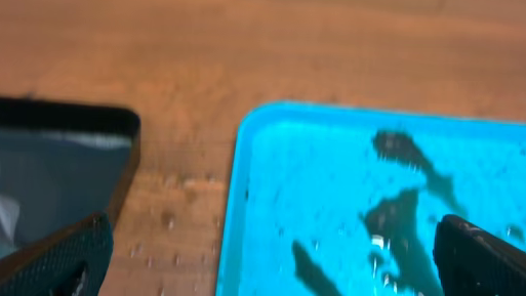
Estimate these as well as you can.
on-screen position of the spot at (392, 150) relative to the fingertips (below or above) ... above
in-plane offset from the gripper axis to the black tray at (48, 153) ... 0.192 m left; 0.083 m down
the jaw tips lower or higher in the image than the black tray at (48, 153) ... lower
